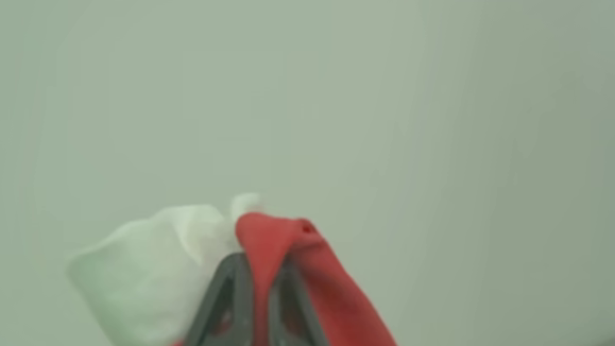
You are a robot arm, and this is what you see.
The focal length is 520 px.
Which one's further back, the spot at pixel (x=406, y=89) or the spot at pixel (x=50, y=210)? the spot at pixel (x=406, y=89)
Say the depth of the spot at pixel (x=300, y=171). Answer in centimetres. 59.6 cm
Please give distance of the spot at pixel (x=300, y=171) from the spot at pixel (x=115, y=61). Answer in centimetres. 23.2 cm
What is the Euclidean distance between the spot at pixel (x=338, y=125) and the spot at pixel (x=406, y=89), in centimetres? 11.6 cm
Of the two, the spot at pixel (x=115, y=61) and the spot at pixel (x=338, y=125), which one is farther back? the spot at pixel (x=338, y=125)
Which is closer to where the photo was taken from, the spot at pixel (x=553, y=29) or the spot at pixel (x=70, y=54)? the spot at pixel (x=70, y=54)
